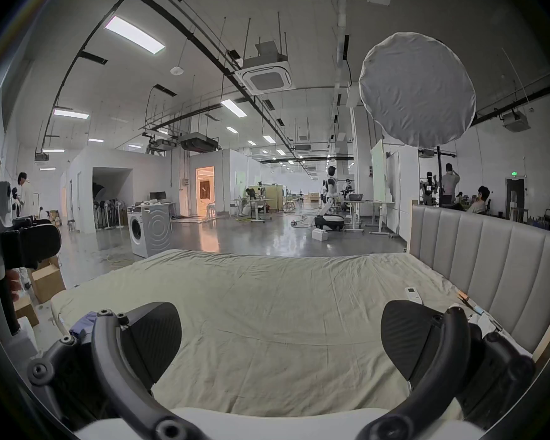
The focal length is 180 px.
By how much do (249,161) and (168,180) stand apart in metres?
4.09

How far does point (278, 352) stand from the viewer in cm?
41.4

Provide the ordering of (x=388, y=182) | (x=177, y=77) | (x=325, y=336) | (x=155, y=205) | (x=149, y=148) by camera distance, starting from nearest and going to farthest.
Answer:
(x=325, y=336), (x=155, y=205), (x=388, y=182), (x=177, y=77), (x=149, y=148)

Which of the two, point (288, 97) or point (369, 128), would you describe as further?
point (288, 97)

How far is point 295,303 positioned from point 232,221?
19.451 ft

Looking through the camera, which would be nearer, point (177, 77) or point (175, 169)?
point (177, 77)

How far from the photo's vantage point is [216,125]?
26.248ft

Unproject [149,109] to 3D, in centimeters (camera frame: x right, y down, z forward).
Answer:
(-575.8, -495.6, 579.0)

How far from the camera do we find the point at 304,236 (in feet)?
12.59

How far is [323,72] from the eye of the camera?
15.214 ft

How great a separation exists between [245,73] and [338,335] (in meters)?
3.89

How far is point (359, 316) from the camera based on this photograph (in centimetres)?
53.0

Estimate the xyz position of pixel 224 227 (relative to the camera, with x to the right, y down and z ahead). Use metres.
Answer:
(-1.521, 0.237, 5.209)

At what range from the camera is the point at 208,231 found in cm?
479.8

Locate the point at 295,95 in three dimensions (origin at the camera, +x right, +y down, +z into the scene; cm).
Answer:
(81.7, -524.2, 630.6)

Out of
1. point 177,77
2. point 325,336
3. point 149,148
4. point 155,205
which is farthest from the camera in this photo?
point 149,148

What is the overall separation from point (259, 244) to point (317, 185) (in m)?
5.19

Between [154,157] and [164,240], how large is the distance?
6.34 meters

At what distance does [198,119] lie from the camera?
716.3 cm

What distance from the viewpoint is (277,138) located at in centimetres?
800.4

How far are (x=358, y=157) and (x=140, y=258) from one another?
6629 mm

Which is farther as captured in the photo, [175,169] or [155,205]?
[175,169]

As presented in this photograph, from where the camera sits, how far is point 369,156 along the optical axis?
539.4 centimetres
